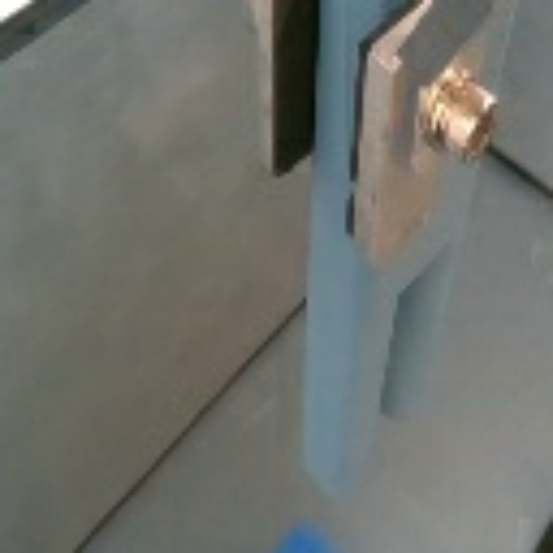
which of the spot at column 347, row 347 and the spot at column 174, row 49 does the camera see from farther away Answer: Of the spot at column 347, row 347 and the spot at column 174, row 49, the camera is farther from the spot at column 174, row 49.
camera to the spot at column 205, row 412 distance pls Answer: The depth of the spot at column 205, row 412 is 47.1 centimeters.
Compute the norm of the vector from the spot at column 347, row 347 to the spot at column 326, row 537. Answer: Measured in 3D, the distance from the spot at column 347, row 347 to the spot at column 326, row 537 is 26.4 centimeters.
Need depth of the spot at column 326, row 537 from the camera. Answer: The estimated depth of the spot at column 326, row 537 from the camera is 42.4 centimeters.
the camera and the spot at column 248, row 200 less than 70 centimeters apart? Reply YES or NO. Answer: YES
